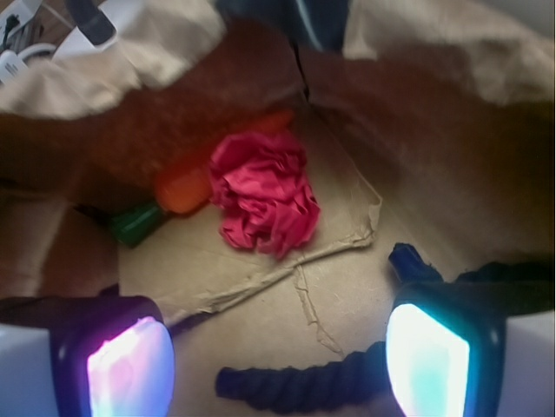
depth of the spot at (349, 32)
around 77 millimeters
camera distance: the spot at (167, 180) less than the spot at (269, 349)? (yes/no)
no
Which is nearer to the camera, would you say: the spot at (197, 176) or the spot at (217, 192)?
the spot at (217, 192)
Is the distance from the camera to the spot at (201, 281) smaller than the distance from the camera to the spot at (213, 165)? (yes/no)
no
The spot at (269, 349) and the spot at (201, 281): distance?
around 51 millimeters
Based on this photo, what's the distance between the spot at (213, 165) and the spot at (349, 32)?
around 76 millimeters
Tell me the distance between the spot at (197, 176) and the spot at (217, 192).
around 30 millimeters
